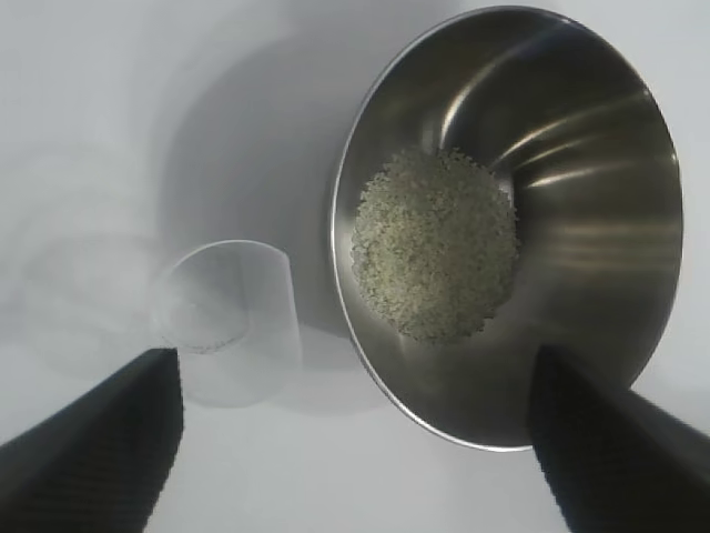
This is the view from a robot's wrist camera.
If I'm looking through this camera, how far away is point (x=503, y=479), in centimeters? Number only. 41
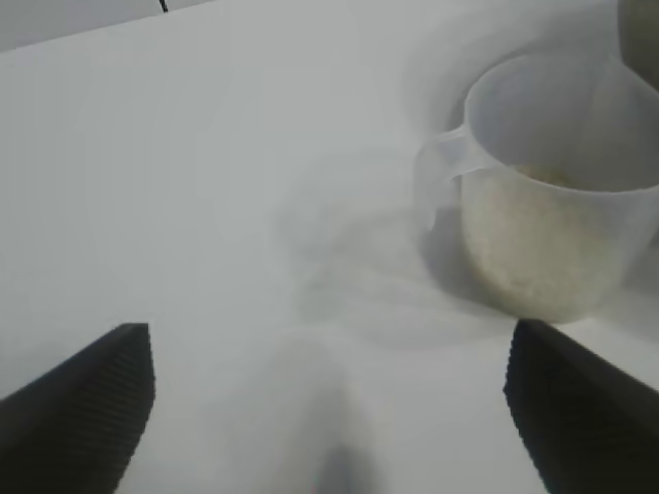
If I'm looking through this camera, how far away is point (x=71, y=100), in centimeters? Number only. 35
